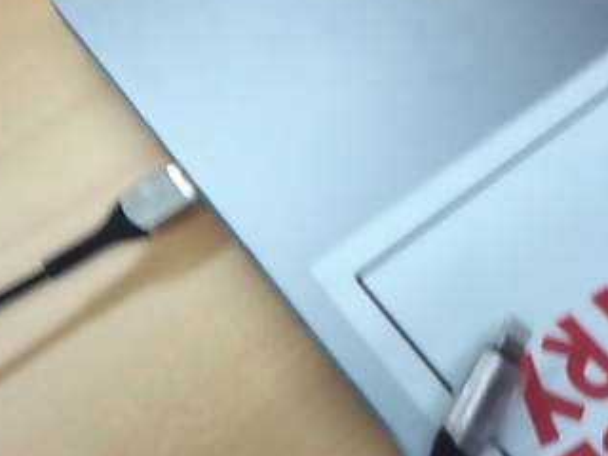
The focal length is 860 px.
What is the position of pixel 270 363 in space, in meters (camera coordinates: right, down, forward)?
(-0.008, 0.032, 0.204)

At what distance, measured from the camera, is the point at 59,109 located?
0.844 feet

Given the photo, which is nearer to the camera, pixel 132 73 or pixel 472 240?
pixel 472 240

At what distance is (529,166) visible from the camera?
192 millimetres

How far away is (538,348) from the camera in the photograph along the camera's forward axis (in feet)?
0.564

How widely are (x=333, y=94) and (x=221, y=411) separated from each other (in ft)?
0.265

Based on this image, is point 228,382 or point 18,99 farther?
point 18,99

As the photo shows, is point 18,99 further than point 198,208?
Yes

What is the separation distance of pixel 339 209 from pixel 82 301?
0.074m

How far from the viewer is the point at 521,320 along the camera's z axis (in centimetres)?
17.5

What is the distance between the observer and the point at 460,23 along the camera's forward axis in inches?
8.48

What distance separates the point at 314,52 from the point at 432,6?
3.2 cm

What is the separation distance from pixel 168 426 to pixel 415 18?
118mm

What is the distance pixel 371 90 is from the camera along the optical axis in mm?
211

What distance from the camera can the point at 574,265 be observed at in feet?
0.587

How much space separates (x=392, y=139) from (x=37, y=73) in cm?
12.5

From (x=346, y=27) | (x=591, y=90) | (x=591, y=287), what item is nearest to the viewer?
(x=591, y=287)

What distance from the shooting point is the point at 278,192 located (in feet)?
0.663

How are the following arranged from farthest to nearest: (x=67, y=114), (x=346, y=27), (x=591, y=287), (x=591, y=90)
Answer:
(x=67, y=114)
(x=346, y=27)
(x=591, y=90)
(x=591, y=287)

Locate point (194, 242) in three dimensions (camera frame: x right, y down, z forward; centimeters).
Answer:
(-2.9, 0.4, 22.5)

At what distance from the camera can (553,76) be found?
0.664 ft

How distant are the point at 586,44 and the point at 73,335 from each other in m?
0.145

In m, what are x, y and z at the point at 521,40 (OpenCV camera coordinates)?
(0.053, -0.046, 0.209)
